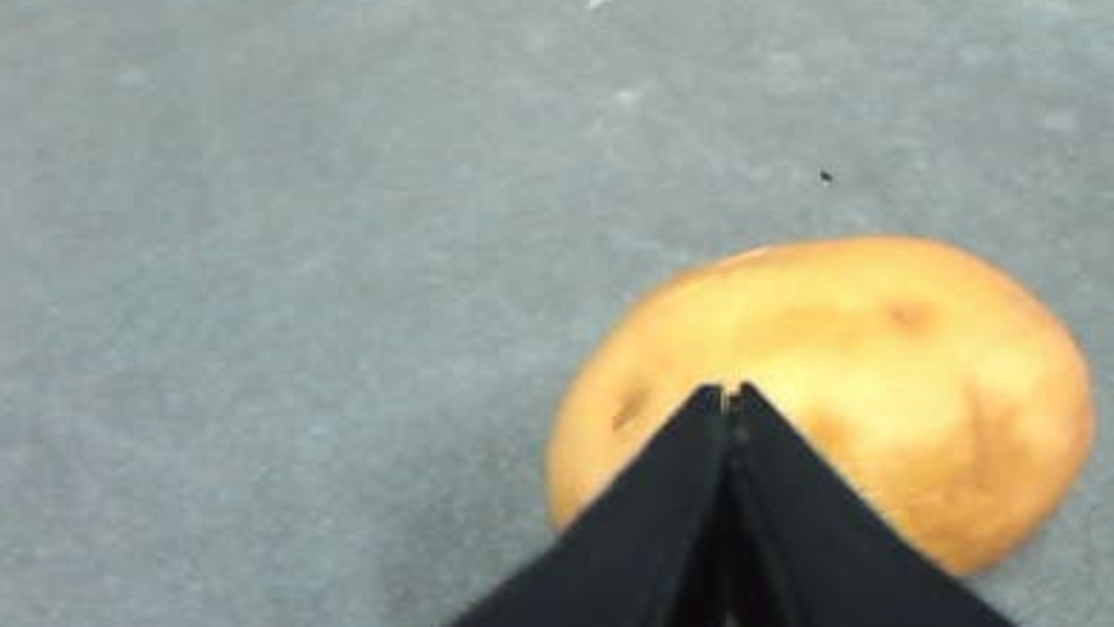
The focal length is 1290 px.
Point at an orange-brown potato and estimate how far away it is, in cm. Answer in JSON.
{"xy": [833, 389], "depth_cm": 19.3}
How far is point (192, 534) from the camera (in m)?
0.258
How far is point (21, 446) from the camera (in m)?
0.280
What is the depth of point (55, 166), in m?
0.360
